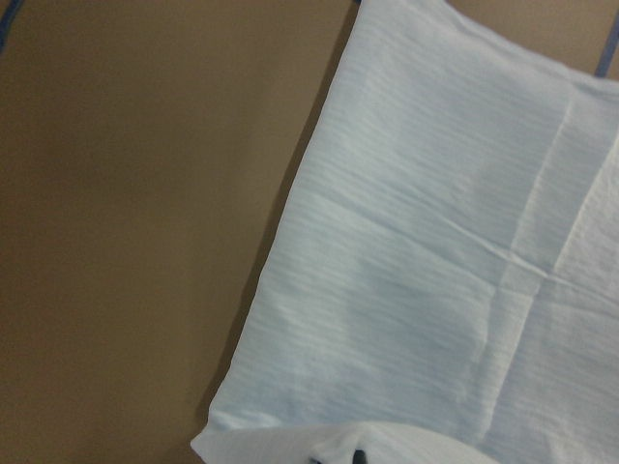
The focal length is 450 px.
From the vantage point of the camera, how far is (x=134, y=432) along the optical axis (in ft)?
0.967

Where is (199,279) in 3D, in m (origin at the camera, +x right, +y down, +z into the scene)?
(-0.074, 0.030, 0.303)

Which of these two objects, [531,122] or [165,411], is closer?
[165,411]

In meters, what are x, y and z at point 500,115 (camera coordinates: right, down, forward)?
(0.142, -0.089, 0.335)

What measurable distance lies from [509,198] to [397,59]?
13.2 cm

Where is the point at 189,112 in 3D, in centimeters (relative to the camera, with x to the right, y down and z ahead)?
(-8.2, -8.3, 30.5)

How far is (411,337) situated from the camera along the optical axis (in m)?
0.322

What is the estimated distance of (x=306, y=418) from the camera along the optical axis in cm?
30.8

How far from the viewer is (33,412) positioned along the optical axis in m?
0.286

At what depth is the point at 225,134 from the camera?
308 millimetres

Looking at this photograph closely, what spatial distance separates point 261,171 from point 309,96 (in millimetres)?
64

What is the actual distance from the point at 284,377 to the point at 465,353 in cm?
13.3

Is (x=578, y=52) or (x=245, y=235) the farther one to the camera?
(x=578, y=52)

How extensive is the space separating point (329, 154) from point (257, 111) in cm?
5.8

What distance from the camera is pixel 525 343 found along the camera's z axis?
0.336m

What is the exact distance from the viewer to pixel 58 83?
294mm

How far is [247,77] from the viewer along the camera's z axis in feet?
1.022

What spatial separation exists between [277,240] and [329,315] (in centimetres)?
6.4

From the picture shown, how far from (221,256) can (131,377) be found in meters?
0.098

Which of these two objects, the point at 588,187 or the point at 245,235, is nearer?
the point at 245,235

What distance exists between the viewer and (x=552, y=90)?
343mm
